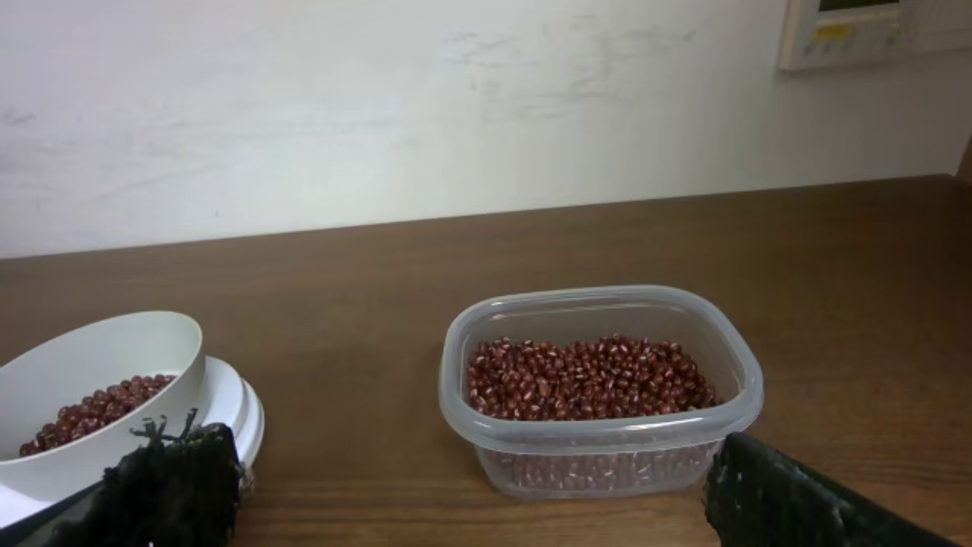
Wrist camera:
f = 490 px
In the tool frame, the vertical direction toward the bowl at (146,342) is down.
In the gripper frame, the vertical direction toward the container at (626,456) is down.
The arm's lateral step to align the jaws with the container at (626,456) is 6.8 centimetres to the right.
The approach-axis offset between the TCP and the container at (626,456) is 10.5 centimetres.
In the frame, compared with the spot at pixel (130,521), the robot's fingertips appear higher.
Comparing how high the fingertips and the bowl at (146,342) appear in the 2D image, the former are lower.
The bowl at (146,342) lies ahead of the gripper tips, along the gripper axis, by 20.1 centimetres.
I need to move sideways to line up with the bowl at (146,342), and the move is 22.3 centimetres to the left.
